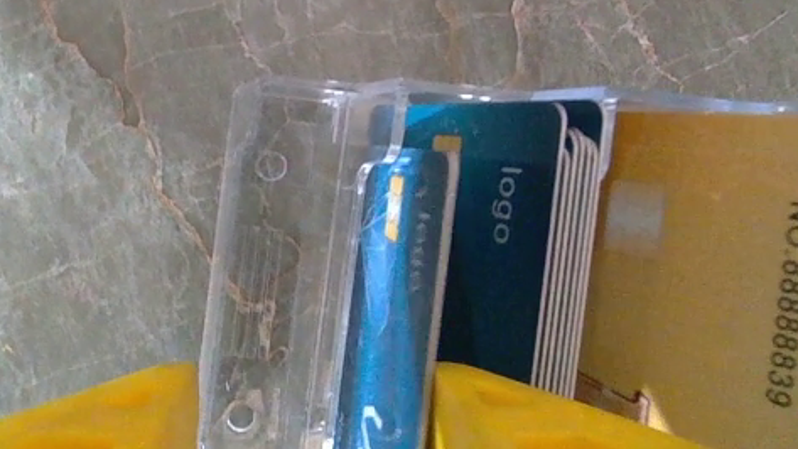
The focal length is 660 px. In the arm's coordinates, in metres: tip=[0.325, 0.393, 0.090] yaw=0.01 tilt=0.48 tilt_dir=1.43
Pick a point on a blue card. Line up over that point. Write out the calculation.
Blue card: pixel (383, 422)
Spot straight below the gripper: (293, 294)
Gap right in the image ≈ 0.009 m
Gap up in the image ≈ -0.002 m
Image right, in the arm's axes = (cos(yaw), sin(yaw)) = (cos(0.01), sin(0.01)) = (1.000, 0.010)
Image up, in the arm's axes = (-sin(yaw), cos(yaw)) = (-0.010, 1.000)
Move = gap right × image right + gap up × image up = 0.009 × (1.000, 0.010) + (-0.002) × (-0.010, 1.000) = (0.009, -0.002) m
New position = tip + move = (0.325, 0.393) + (0.009, -0.002) = (0.334, 0.391) m
Length of the move = √(0.009² + (-0.002)²) = 0.009 m
Lined up before the move (within 0.02 m)? 0.009 < 0.02, so yes
